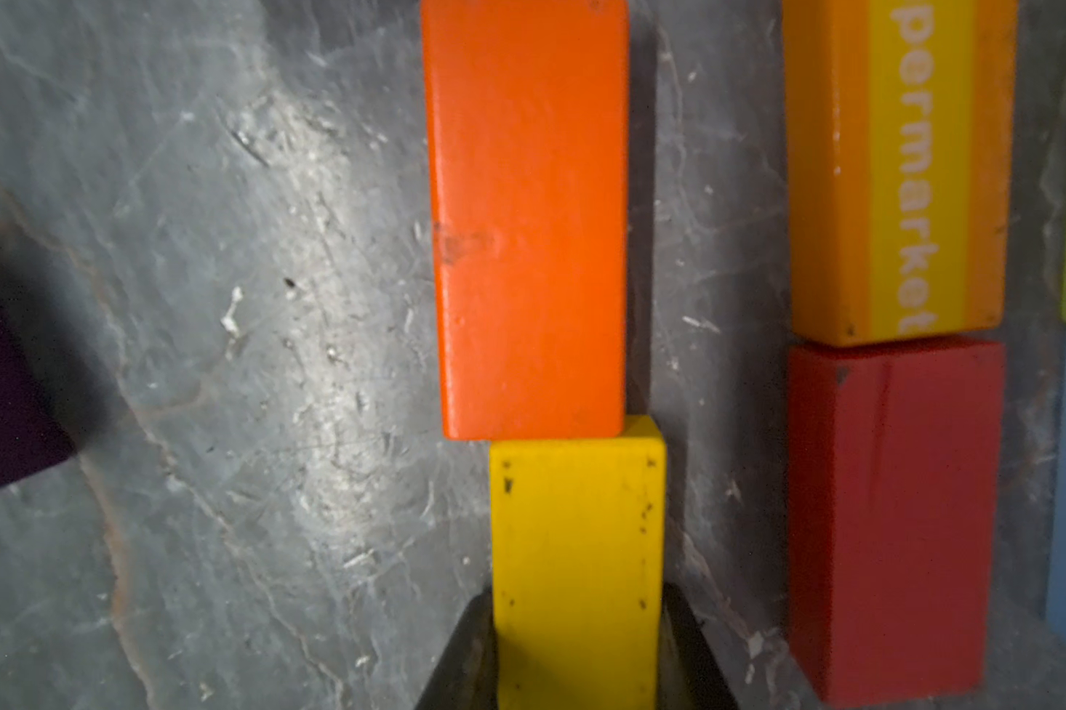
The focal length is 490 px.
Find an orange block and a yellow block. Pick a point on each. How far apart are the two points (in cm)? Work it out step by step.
Orange block: pixel (523, 53), depth ≈ 6.8 cm
Yellow block: pixel (576, 492), depth ≈ 7.9 cm
Difference in the image plane ≈ 6.0 cm
Depth difference = 7.9 - 6.8 = 1.1 cm
Straight-line distance = √(difference in the image plane² + depth difference²) = √(6.0² + 1.1²) = 6.1 cm
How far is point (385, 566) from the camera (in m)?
0.095
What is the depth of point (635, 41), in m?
0.081
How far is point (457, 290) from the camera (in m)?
0.073
